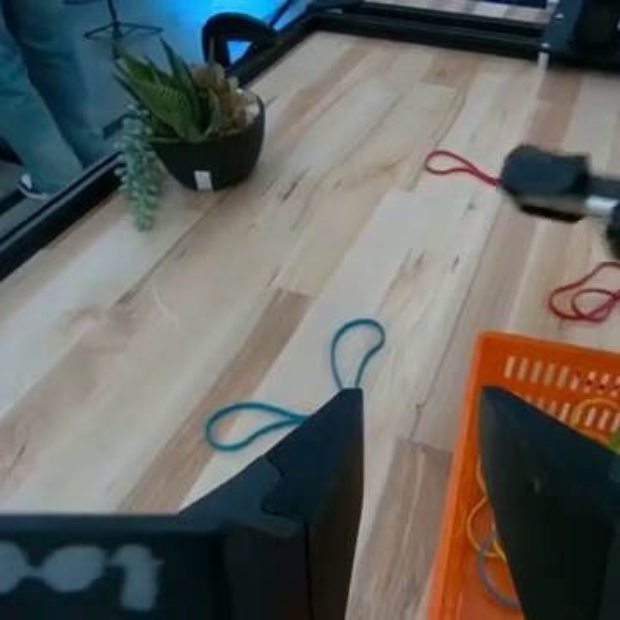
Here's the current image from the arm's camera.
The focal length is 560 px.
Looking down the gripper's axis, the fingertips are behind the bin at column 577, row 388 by 7 inches.
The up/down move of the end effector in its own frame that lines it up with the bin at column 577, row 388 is 3 inches down.
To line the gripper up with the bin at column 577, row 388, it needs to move 4 inches right.
